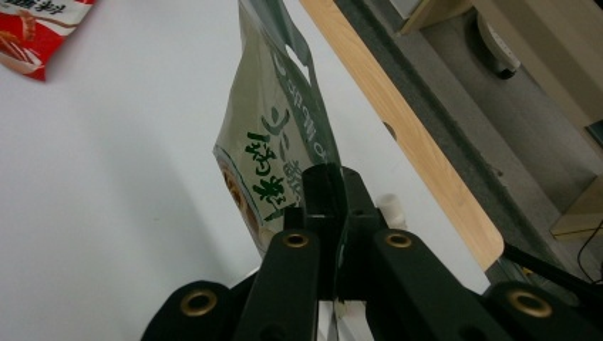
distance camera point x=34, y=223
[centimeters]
28.5
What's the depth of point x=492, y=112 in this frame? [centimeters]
151.0
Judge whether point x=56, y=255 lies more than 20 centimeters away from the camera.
Yes.
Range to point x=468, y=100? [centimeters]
148.9
